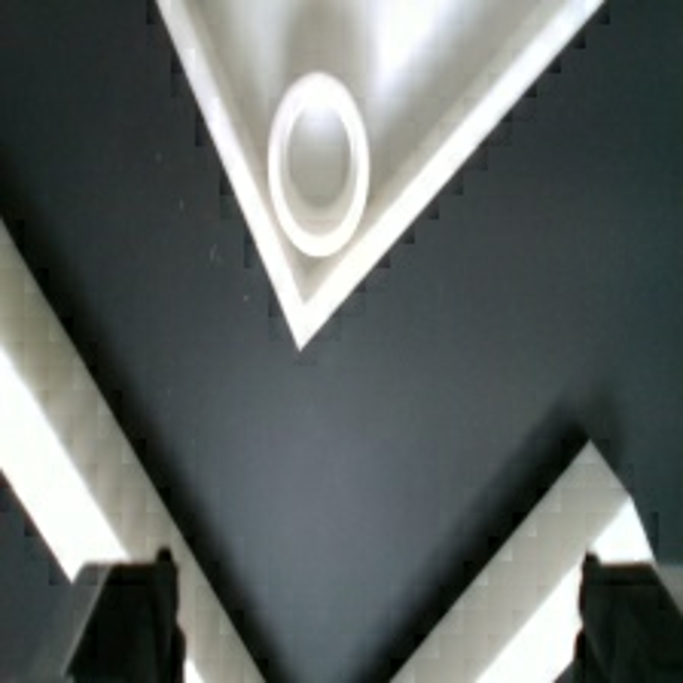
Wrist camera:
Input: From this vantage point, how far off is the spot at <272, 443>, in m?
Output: 0.198 metres
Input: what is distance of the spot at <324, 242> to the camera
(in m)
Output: 0.171 metres
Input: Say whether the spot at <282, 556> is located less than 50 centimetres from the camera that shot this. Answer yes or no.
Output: yes
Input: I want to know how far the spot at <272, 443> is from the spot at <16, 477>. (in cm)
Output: 9.1 centimetres
